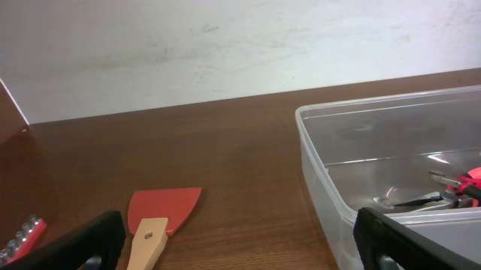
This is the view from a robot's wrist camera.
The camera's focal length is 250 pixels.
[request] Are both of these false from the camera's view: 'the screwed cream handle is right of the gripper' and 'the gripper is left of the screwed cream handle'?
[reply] Yes.
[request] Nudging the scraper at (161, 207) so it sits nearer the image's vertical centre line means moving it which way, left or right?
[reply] Right.
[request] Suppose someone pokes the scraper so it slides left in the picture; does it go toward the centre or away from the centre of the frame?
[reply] Away from the centre.
